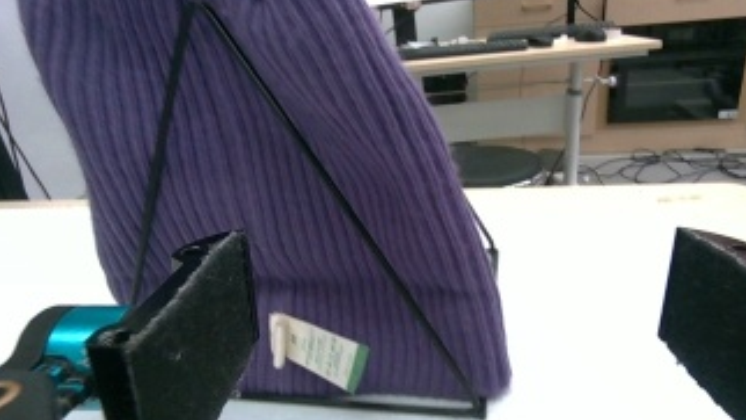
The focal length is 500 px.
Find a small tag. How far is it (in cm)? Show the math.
Pixel: (316, 351)
Opposite edges: (308, 369), (322, 329)
Size in pixels = √((322 - 308)² + (369 - 329)²) = 42 px
True size ≈ 2.0 cm
Depth = focal length · true size / size in pixels = 500 · 2.0 / 42 = 23.8 cm
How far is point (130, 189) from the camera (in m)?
0.217
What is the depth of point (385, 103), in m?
0.171
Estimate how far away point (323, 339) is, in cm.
22.7
